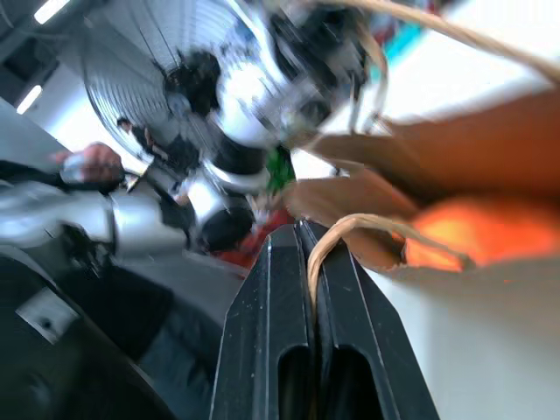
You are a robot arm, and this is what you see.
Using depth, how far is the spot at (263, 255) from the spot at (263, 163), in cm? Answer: approx 25.5 cm
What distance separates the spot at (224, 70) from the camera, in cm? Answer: About 26.9 cm.
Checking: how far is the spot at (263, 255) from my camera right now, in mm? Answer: Around 74 mm.
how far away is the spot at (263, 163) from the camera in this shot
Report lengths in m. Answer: Around 0.323 m.
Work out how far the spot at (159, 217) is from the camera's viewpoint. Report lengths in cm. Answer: 35.2 cm, roughly.
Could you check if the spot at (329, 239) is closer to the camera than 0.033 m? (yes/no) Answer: No.
